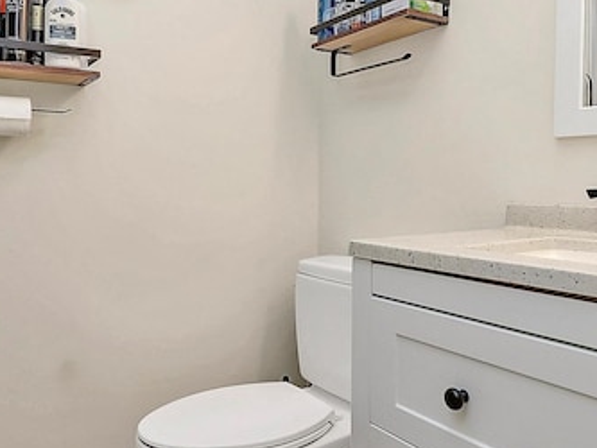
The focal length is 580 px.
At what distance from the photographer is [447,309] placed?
3.02 ft

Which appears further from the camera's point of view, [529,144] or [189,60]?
[189,60]

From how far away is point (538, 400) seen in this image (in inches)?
31.6

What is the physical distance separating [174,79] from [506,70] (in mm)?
959

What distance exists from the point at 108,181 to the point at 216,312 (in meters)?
0.55

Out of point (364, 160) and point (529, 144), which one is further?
point (364, 160)

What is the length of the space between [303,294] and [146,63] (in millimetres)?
841

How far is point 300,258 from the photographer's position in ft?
6.77

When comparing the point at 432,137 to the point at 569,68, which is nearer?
the point at 569,68

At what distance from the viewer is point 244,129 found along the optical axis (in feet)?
6.29

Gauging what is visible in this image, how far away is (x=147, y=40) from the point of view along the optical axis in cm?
171

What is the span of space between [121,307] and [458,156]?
1.06 meters

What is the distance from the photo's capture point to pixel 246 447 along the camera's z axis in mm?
1316

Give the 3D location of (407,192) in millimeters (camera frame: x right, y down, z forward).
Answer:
(316, -93, 1697)

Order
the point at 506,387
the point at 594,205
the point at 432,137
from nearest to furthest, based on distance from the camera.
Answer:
the point at 506,387, the point at 594,205, the point at 432,137

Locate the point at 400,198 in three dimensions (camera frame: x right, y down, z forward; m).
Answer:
(0.30, -0.08, 1.72)

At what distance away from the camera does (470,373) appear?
35.1 inches

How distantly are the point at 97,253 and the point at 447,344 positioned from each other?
1120 millimetres

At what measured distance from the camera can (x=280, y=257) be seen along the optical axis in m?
2.02

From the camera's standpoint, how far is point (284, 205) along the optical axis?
2018 millimetres

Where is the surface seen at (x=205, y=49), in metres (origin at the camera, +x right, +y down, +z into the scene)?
(-0.30, -0.56, 1.82)

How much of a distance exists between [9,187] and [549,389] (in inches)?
54.2

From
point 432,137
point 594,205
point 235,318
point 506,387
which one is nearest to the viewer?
point 506,387
